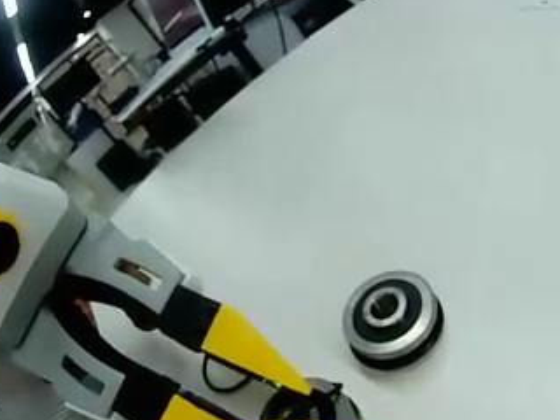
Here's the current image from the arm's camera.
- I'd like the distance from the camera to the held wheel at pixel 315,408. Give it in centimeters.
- 12.7 centimeters, roughly.
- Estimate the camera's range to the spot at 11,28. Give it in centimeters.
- Approximately 315.5 centimeters.
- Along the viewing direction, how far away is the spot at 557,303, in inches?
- Roughly 4.7 inches from the viewpoint.
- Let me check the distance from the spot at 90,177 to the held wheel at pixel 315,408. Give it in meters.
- About 3.951 meters, straight-line.
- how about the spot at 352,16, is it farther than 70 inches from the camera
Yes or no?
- no
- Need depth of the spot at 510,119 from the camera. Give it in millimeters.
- About 214 millimeters.
